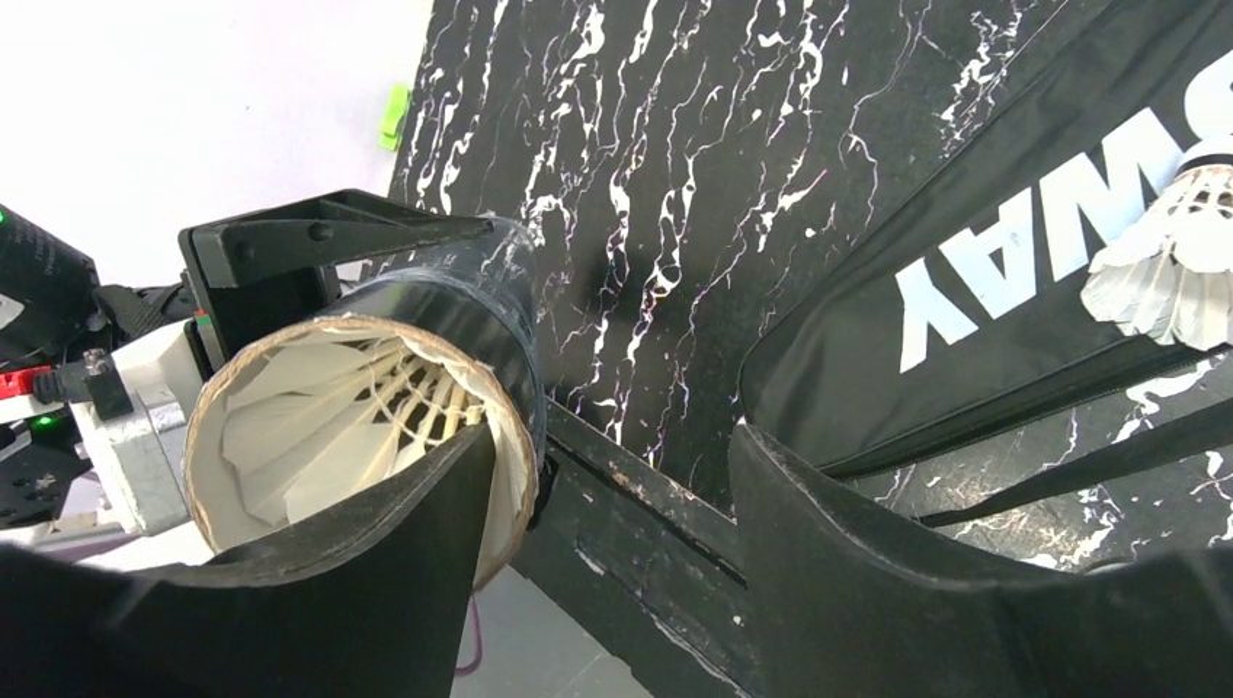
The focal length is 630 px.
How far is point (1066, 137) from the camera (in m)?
0.307
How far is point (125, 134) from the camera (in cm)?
55.4
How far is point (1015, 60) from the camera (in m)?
0.324
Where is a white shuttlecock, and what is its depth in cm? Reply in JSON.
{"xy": [1158, 290], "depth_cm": 26.7}
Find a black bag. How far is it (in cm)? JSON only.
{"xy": [944, 342], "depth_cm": 33.7}
